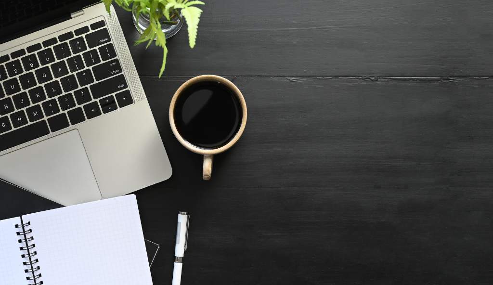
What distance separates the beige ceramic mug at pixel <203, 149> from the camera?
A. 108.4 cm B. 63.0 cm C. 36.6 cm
B
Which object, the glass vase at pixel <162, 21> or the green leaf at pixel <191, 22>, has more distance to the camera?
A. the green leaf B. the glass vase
B
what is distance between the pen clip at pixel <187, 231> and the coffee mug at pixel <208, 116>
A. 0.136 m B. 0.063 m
A
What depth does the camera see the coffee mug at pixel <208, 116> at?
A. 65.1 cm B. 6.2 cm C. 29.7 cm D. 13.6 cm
A
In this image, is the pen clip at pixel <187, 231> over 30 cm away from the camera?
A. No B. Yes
B
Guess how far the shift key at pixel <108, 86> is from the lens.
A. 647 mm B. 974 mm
A
